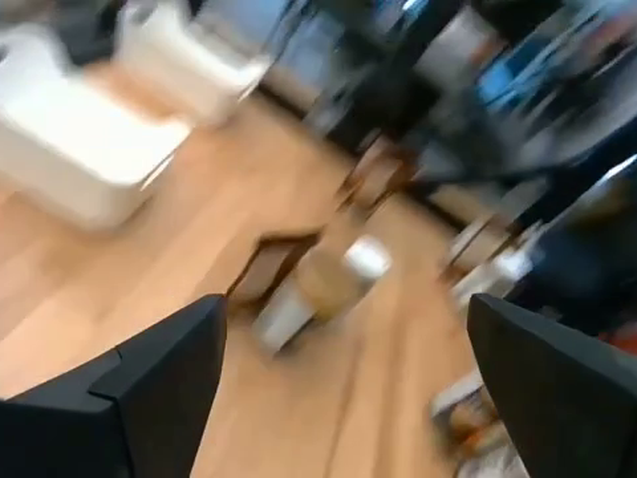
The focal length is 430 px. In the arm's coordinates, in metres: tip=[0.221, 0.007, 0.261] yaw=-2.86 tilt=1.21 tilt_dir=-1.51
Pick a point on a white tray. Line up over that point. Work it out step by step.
White tray: pixel (60, 157)
Spot straight below the gripper: below the image
Offset right in the image ≈ -0.135 m
Offset up in the image ≈ 0.240 m
Image right, in the arm's axes = (cos(yaw), sin(yaw)) = (cos(-2.86), sin(-2.86)) = (-0.961, -0.278)
Image up, in the arm's axes = (-sin(yaw), cos(yaw)) = (0.278, -0.961)
Move = offset right * image right + offset up * image up = -0.135 * (-0.961, -0.278) + 0.240 * (0.278, -0.961) = (0.196, -0.193) m
New position = tip + move = (0.221, 0.007) + (0.196, -0.193) = (0.417, -0.186) m
Length of the move = sqrt(0.196^2 + (-0.193)^2) = 0.275 m
Lined up to begin with (within 0.02 m)? 0.275 >= 0.02, so no
